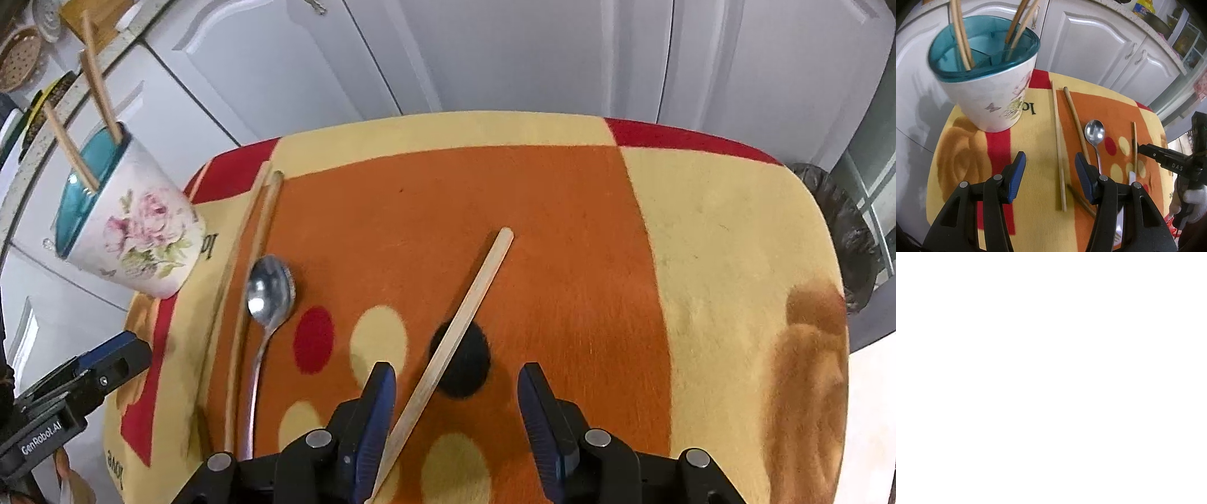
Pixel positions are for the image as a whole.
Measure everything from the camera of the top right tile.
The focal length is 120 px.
Operator: What is the distance between the camera and the holder @ (989, 81)?
Robot: 7 centimetres.
Operator: how far between the spot at (966, 139) and the holder @ (989, 81)
Robot: 12 centimetres.
Operator: How far away does the spoon @ (1095, 134) sit from the point where this was shot?
Robot: 18 centimetres.
